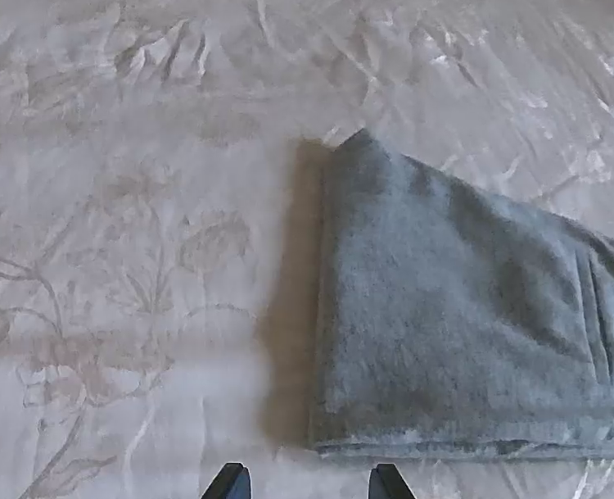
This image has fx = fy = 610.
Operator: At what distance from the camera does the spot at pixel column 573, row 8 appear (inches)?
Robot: 32.5 inches.
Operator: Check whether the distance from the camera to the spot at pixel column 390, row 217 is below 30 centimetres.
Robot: No.
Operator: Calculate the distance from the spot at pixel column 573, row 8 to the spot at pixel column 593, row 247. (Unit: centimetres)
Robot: 56.9 centimetres.
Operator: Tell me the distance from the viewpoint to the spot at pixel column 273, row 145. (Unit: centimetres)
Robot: 51.0 centimetres.
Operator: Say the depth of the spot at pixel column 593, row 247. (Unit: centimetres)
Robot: 43.7 centimetres.
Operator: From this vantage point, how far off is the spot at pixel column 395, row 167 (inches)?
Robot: 18.2 inches.
